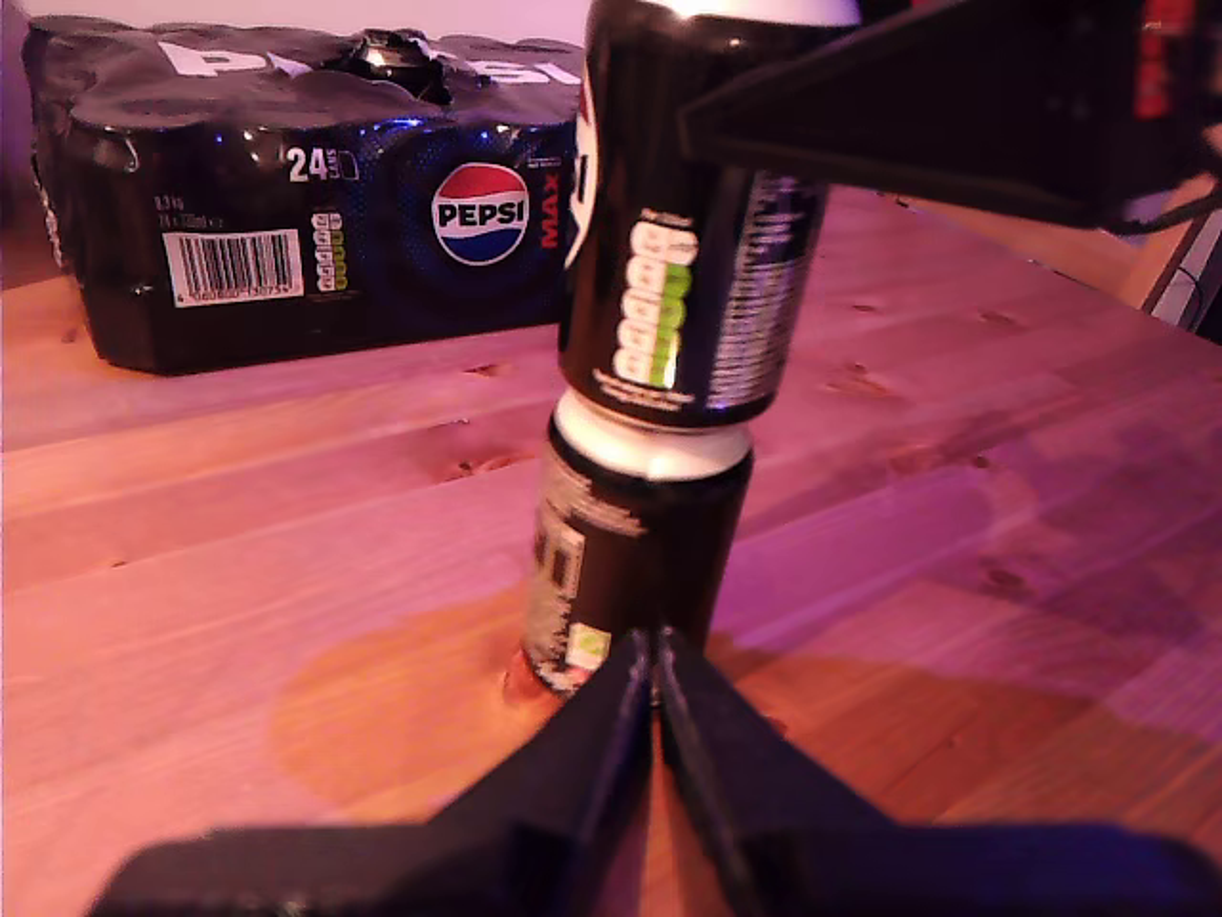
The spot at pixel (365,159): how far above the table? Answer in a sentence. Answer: Relative to the table, the height of the spot at pixel (365,159) is 4.0 inches.
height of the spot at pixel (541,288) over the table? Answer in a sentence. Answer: Relative to the table, the height of the spot at pixel (541,288) is 1.0 inches.
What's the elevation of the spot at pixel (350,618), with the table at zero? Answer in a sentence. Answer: Relative to the table, the height of the spot at pixel (350,618) is 0.0 inches.
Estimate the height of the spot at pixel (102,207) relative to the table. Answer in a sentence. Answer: The spot at pixel (102,207) is 3.2 inches above the table.
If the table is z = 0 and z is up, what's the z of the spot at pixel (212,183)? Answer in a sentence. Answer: Measured up from the table, the spot at pixel (212,183) is at 3.7 inches.
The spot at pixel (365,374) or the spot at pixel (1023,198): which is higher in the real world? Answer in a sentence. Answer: The one that's higher is the spot at pixel (1023,198).
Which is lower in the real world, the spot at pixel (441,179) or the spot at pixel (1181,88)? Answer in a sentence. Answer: The one that's lower is the spot at pixel (441,179).
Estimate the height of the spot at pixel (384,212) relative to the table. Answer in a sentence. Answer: Relative to the table, the height of the spot at pixel (384,212) is 3.0 inches.
